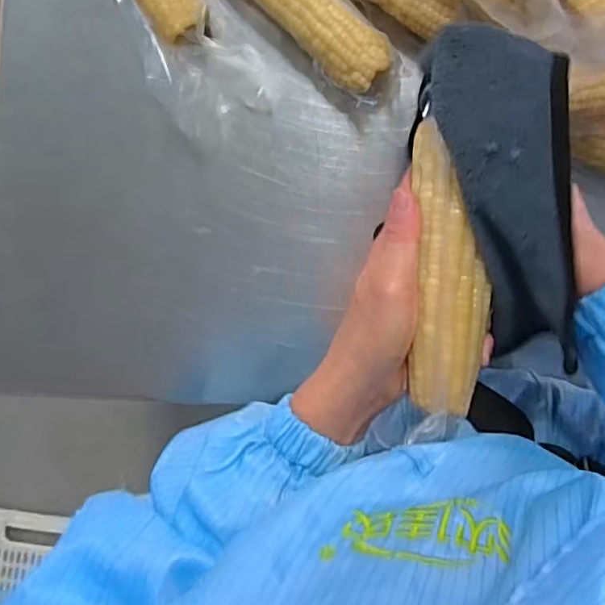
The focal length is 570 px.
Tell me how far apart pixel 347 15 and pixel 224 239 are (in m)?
0.210

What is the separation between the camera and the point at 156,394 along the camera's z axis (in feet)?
1.771

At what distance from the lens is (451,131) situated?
0.923 ft

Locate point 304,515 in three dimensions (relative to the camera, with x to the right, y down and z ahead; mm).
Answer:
(4, 92, 281)

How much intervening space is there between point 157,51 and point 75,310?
0.723 feet

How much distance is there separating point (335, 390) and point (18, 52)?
1.170 ft

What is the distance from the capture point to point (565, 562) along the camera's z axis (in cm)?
20.0

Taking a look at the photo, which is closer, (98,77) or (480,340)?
(480,340)

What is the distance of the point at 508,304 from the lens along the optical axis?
1.061ft

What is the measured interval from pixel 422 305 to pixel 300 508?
116 millimetres

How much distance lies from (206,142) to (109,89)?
0.084 meters

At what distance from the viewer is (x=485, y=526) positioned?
257 mm

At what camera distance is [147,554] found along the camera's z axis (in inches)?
13.69

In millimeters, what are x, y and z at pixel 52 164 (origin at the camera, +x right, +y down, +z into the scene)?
(-192, -113, 474)

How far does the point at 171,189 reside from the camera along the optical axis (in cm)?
47.5

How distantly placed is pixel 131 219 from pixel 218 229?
67 millimetres

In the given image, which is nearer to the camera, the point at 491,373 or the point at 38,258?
the point at 491,373

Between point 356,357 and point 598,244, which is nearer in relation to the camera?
point 598,244

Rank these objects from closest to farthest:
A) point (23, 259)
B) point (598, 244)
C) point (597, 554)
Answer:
point (597, 554) < point (598, 244) < point (23, 259)

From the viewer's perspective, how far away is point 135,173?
47.3 centimetres

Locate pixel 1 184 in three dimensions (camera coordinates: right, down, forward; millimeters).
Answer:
(-229, -97, 478)

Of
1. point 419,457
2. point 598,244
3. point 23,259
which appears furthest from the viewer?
point 23,259

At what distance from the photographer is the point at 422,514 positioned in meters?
0.270
